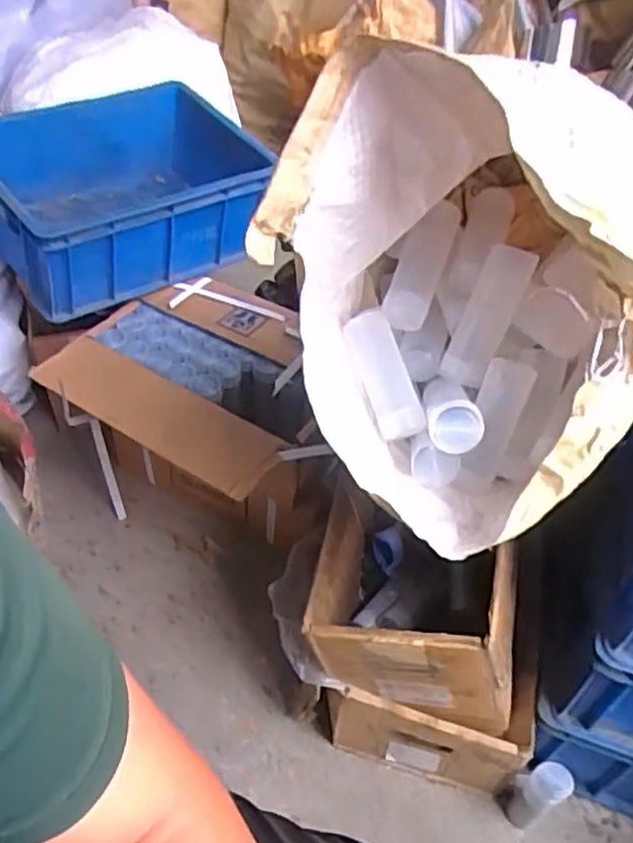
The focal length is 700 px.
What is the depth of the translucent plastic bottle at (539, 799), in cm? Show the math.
Edges: (504, 815), (569, 771)
Real size ≈ 8.7 cm
Size in the image = √((569 - 504)² + (815 - 771)²) = 78 px
Distance from the camera = focal length · real size / size in the image = 700 · 8.7 / 78 = 78.1 cm
